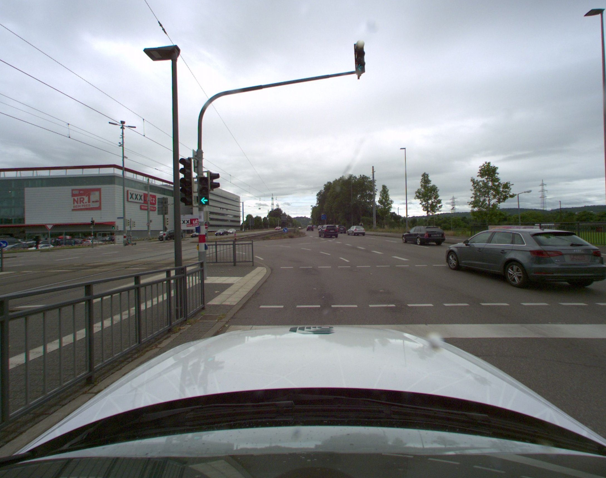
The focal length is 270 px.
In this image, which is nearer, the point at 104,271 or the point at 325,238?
the point at 104,271

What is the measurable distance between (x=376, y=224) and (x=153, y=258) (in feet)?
159

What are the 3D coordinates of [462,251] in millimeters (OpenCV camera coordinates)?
(5112, 379, 8564)

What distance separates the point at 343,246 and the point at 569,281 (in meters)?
14.1

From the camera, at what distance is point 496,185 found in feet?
74.8

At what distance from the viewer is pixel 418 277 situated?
25.9 ft

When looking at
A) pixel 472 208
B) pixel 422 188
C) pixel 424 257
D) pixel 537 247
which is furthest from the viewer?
pixel 422 188

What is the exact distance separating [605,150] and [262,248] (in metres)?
20.1

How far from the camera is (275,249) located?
60.4 feet

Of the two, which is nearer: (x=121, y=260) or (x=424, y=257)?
(x=424, y=257)

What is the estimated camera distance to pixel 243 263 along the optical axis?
10919 mm

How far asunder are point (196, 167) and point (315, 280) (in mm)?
4696

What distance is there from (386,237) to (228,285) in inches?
1065

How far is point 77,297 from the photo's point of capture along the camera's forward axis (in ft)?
20.7

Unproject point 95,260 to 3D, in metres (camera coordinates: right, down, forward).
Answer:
(-11.30, 1.13, 14.97)

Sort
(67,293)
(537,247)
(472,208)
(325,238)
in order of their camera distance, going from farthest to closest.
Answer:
(325,238) → (472,208) → (67,293) → (537,247)

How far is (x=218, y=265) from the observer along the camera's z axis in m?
10.7

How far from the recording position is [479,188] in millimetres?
23892

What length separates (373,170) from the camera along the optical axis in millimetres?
50723

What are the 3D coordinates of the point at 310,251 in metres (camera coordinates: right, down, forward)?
(0.47, 0.73, 16.67)

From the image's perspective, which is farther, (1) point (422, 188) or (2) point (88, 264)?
(1) point (422, 188)

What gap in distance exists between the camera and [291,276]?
862 cm

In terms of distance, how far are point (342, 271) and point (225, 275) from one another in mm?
3896
